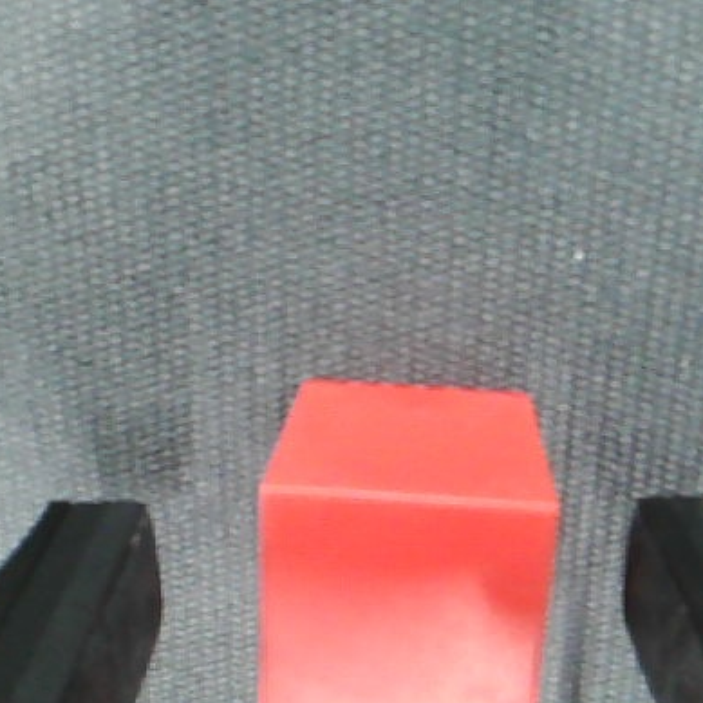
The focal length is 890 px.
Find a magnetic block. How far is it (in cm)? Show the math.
Location: (411, 499)
Edge pixels: (261, 553), (552, 573)
Apparent span = √((552 - 261)² + (573 - 553)²) = 292 px
Real span ≈ 3.3 cm
Depth = focal length × real span / apparent span = 890 × 3.3 / 292 = 10.1 cm
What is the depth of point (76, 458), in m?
0.135
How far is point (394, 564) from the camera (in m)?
0.100
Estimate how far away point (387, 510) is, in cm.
9.9
